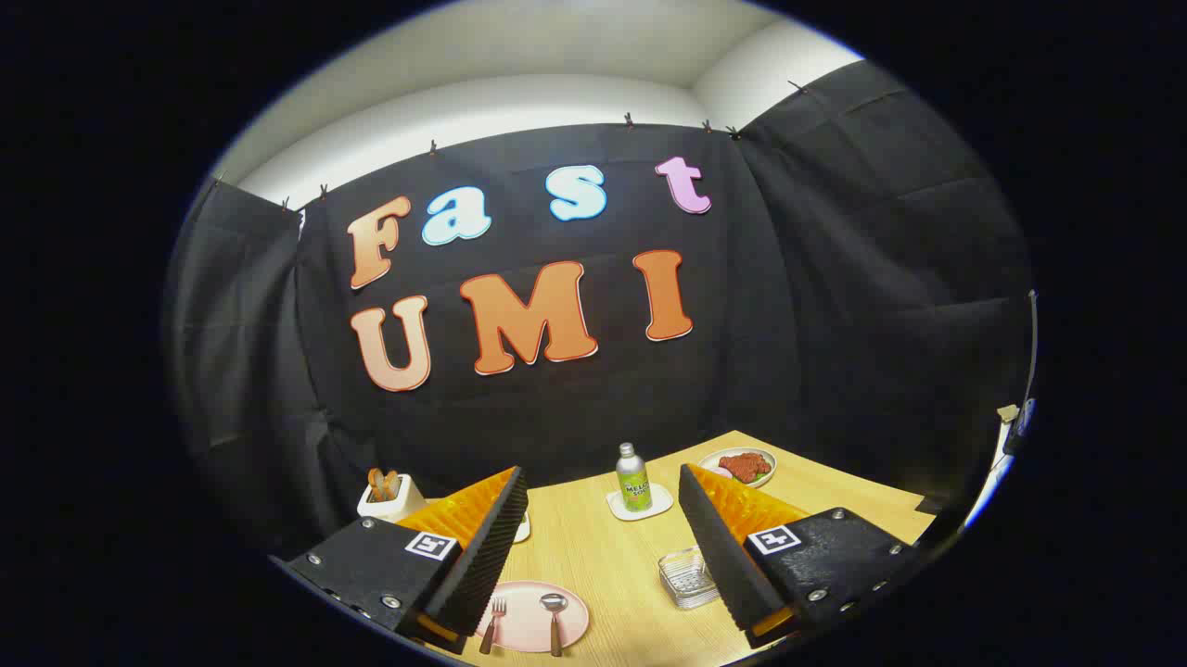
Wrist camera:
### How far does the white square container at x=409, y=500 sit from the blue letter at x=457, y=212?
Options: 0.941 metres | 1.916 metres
0.941 metres

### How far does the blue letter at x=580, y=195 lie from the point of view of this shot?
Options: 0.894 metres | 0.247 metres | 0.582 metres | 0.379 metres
0.894 metres

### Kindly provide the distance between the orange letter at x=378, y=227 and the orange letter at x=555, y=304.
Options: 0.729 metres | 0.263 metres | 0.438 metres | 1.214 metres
0.729 metres

